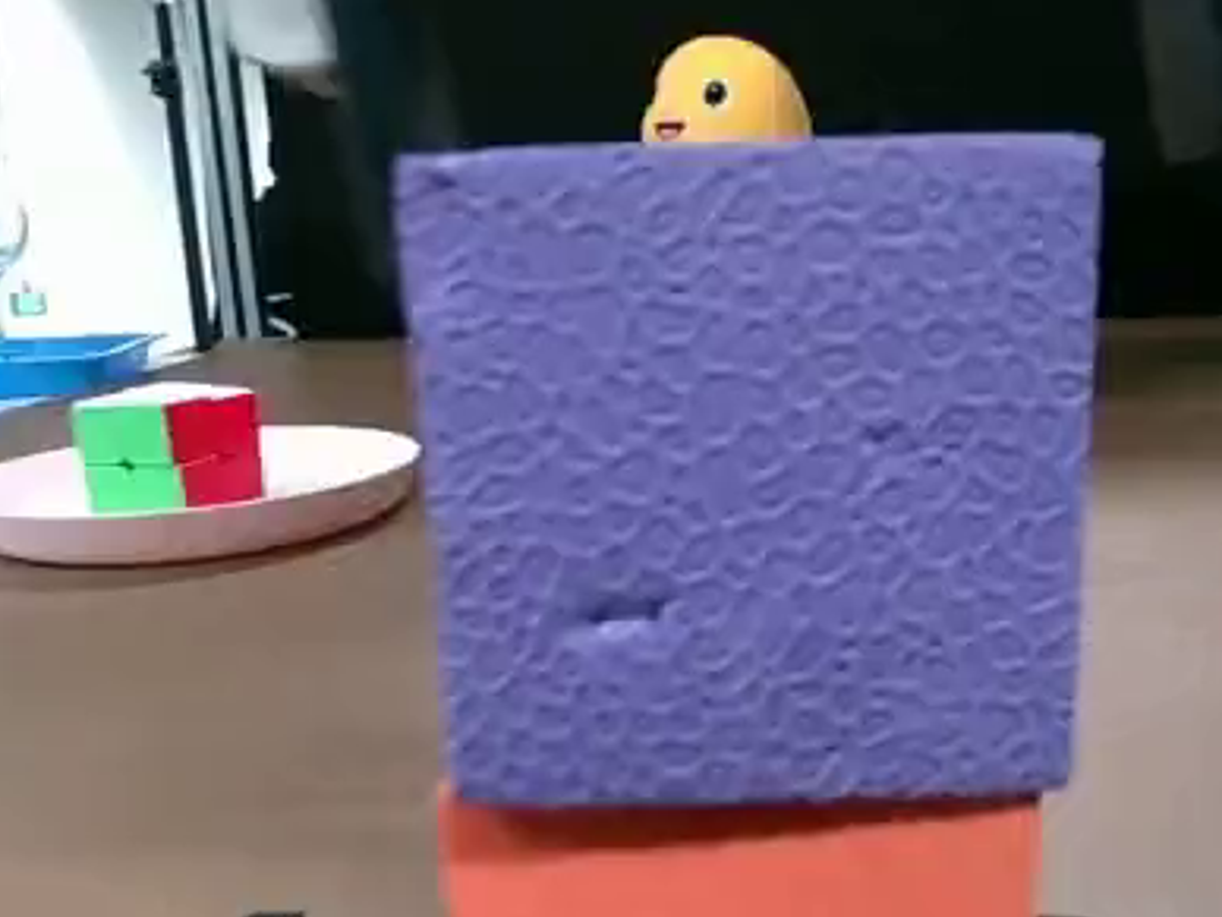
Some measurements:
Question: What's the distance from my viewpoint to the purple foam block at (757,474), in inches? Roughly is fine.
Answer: The depth is 4in.

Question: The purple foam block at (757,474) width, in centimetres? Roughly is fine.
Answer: Looks like 6cm.

